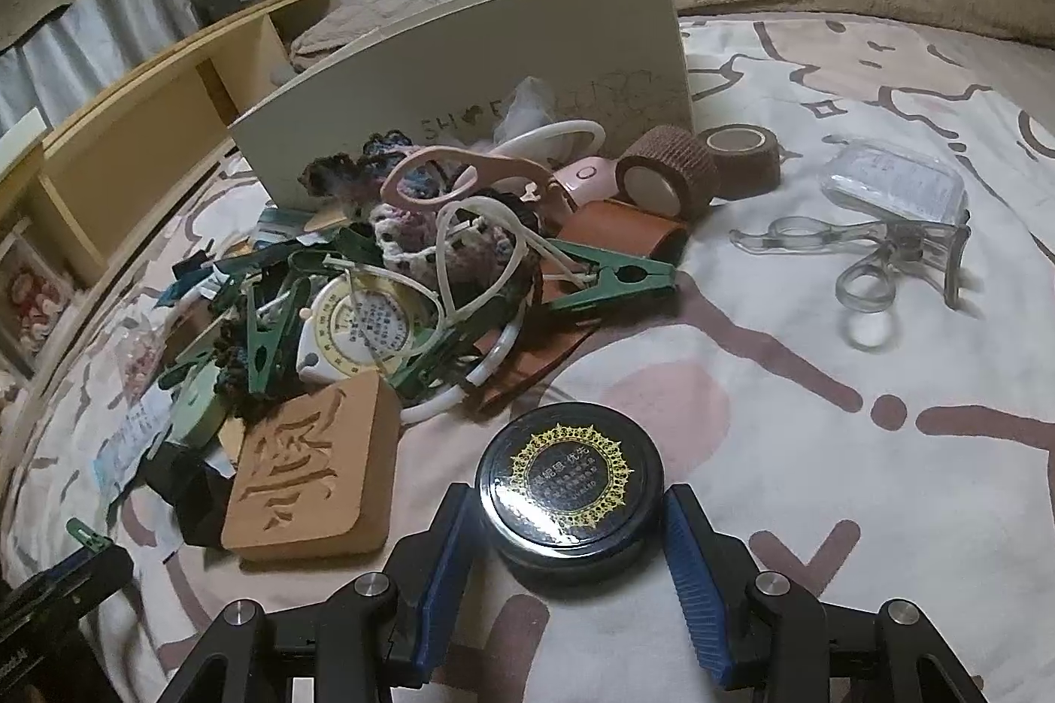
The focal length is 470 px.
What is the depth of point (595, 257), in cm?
16.1
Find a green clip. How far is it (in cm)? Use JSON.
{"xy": [624, 275], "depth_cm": 16.0}
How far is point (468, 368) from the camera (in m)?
0.158
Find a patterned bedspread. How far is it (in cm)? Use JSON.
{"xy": [891, 472], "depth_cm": 10.2}
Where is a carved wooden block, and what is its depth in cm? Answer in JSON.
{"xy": [314, 469], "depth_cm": 13.2}
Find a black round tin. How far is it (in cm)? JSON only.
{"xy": [569, 483], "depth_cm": 10.9}
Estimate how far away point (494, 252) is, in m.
0.156
